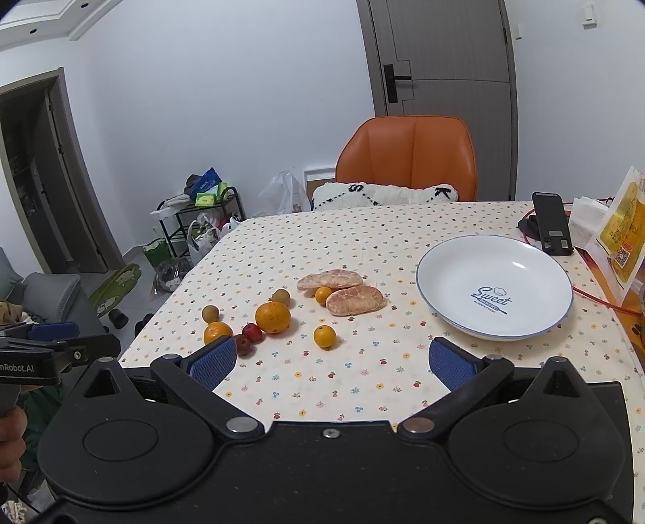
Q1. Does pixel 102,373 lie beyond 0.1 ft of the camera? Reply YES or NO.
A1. YES.

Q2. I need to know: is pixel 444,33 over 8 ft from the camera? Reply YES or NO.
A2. NO.

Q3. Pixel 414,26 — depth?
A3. Approx. 4.1 ft.

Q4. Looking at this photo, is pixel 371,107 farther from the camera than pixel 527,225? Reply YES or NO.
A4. YES.

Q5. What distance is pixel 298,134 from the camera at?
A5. Approx. 5.8 ft.

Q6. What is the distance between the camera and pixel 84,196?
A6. Approx. 6.4 ft.

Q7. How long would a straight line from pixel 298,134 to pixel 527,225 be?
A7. Approx. 5.2 ft.

